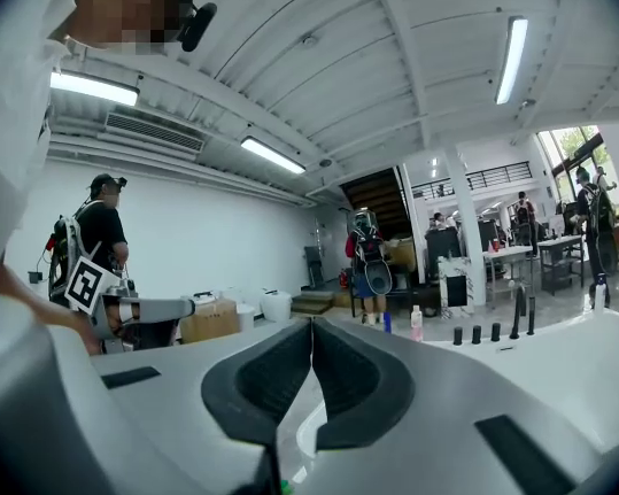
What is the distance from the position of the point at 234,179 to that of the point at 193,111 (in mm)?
1316

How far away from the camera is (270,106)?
1692 mm

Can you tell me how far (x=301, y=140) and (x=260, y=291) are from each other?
289.8 centimetres

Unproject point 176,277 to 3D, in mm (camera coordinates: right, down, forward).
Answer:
(-2035, 489, 2283)

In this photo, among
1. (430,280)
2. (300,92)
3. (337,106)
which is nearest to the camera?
(300,92)

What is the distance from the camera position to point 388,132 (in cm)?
233.4

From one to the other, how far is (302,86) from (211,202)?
2400 mm

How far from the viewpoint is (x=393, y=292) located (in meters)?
2.786

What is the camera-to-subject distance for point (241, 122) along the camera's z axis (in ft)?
6.145

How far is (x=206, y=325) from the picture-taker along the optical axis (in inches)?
70.22

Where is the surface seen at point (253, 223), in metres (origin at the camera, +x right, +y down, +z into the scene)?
(-1.190, -0.500, 3.536)

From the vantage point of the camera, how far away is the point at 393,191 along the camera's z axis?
373.1 cm

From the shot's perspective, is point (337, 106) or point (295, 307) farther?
point (295, 307)

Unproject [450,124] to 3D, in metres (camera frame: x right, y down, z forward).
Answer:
(2.351, -1.987, 1.970)

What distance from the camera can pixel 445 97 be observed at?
144.5cm

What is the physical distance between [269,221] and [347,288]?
2396mm

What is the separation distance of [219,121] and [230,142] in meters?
0.335

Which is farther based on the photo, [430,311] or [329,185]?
[329,185]

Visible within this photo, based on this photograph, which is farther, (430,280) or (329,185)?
(329,185)

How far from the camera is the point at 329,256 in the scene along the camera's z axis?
5457 mm

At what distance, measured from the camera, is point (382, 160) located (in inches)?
114.86

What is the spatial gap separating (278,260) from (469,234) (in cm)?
371.5

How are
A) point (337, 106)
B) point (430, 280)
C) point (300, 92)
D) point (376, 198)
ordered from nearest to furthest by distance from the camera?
point (300, 92), point (337, 106), point (430, 280), point (376, 198)
